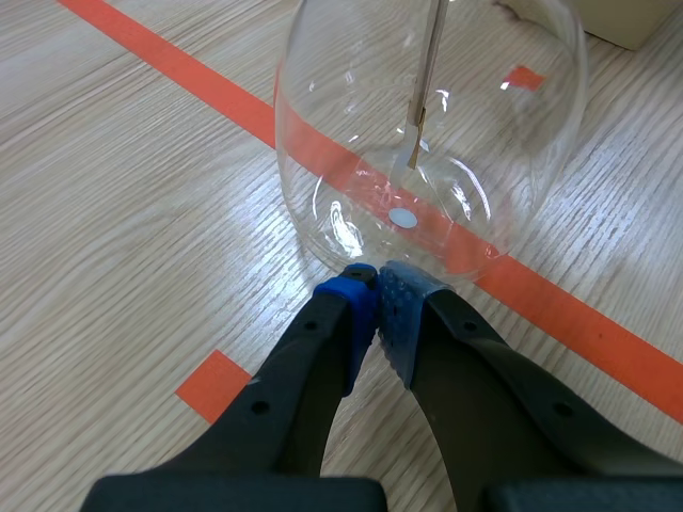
Q1. Which object lies further away from the lens, the point at (496, 106) or the point at (438, 453)?
A1. The point at (496, 106)

Q2. How far is the point at (188, 266) beyond the point at (174, 388) as seen from the camera? (Unit: centimeters) Roughly is fine.
A2. 2 cm

Q3. As seen in the photo, which lies farther from the camera: the point at (663, 399) or the point at (471, 72)?
A3. The point at (471, 72)

Q4. From the camera, how far is the point at (16, 435)? (Unit: centimeters) Roughly is fine.
A4. 14 cm

Q5. How far are the point at (496, 106) and the point at (663, 399) from each other? (Unit: centimeters) Roughly is fine.
A5. 15 cm

